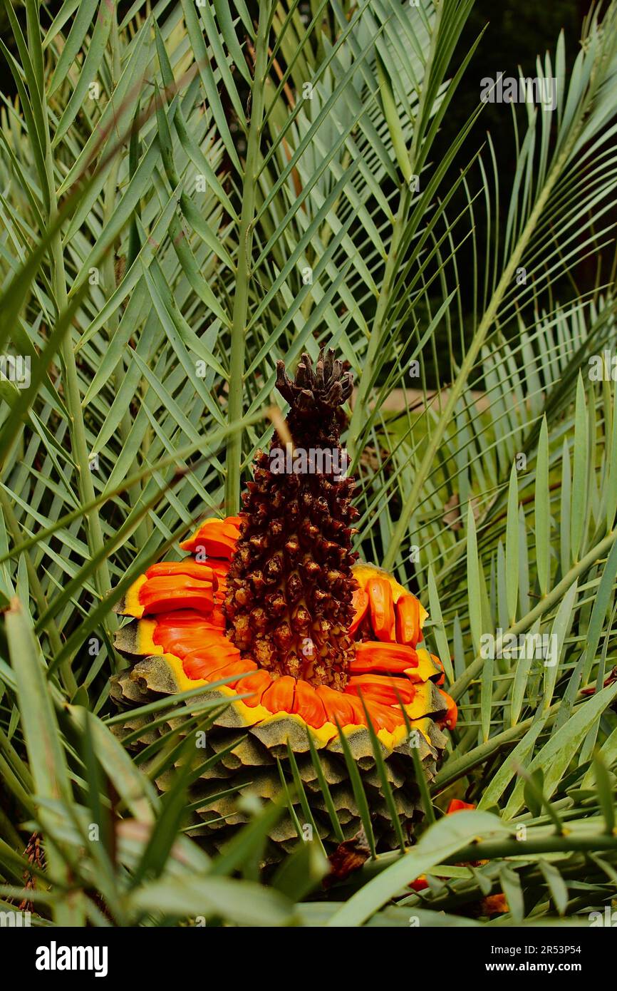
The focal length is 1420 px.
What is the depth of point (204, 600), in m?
1.268
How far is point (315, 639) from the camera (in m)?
1.261
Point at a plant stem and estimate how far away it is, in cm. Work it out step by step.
Location: (74, 385)
Opposite edges: (43, 99), (110, 622)
Span in the image = sqrt((110 - 43)^2 + (622 - 99)^2) = 527 px
Physical span ≈ 49.2 cm
Distance from the camera = focal length * physical span / span in the image = 1420 * 49.2 / 527 = 132.6 cm
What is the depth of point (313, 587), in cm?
125.1
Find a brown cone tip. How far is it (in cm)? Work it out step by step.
Location: (298, 539)
Opposite edges: (286, 673), (322, 348)
Span in the image = sqrt((322 - 286)^2 + (673 - 348)^2) = 327 px
Physical span ≈ 28.6 cm
Distance from the camera = focal length * physical span / span in the image = 1420 * 28.6 / 327 = 124.2 cm
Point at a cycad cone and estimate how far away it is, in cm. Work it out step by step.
Location: (290, 642)
Opposite edges: (282, 368), (294, 843)
Span in the image = sqrt((294 - 282)^2 + (843 - 368)^2) = 475 px
Physical span ≈ 41.5 cm
Distance from the camera = focal length * physical span / span in the image = 1420 * 41.5 / 475 = 124.1 cm
